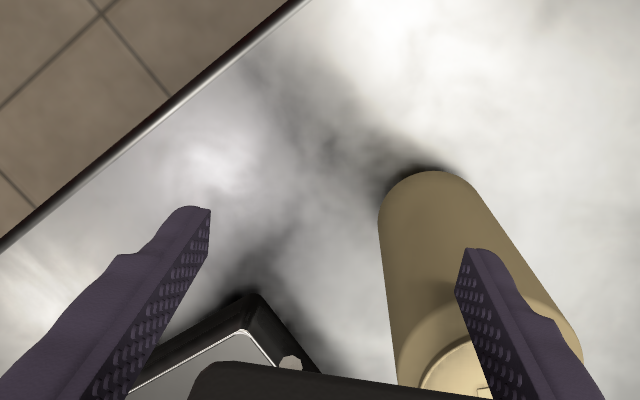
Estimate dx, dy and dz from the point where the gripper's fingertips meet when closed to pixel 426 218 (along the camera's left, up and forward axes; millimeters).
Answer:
(-49, 7, 94)

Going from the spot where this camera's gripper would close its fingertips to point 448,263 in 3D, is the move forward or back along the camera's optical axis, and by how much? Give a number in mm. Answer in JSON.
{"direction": "forward", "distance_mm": 46}

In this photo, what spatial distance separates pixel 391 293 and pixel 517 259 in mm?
57

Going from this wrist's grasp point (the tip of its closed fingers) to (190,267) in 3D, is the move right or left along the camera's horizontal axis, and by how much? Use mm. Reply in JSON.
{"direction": "left", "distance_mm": 42}

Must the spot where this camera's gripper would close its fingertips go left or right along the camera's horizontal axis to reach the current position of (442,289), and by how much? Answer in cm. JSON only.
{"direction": "right", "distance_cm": 4.2}

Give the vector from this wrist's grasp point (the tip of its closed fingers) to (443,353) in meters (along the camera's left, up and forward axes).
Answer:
(-0.038, -0.036, 0.011)

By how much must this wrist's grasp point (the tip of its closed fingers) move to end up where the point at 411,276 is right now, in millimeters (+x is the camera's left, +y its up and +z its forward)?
(-35, -17, 57)

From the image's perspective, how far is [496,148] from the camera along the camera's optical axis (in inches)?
13.14

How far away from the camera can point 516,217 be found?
349 mm

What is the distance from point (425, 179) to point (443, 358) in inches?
6.04

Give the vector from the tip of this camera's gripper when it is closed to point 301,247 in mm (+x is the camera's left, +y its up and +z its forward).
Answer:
(18, -17, 198)

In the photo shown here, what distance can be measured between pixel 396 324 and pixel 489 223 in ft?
0.253

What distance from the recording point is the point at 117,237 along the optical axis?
0.371 m

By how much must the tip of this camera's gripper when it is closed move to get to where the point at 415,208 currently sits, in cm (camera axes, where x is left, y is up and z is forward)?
(-4.7, 1.2, 11.2)

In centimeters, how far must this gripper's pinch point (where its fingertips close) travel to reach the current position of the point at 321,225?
19.1

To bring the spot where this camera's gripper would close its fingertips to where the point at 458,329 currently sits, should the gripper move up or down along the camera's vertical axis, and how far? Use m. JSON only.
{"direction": "down", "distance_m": 0.029}

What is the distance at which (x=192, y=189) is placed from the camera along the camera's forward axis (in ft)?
1.164

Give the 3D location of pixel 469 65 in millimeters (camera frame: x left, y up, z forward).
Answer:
(-91, 82, 317)

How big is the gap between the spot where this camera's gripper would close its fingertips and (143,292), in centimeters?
6.9

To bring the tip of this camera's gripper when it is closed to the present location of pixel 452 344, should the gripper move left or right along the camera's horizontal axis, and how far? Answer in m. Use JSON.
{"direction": "right", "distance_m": 0.041}
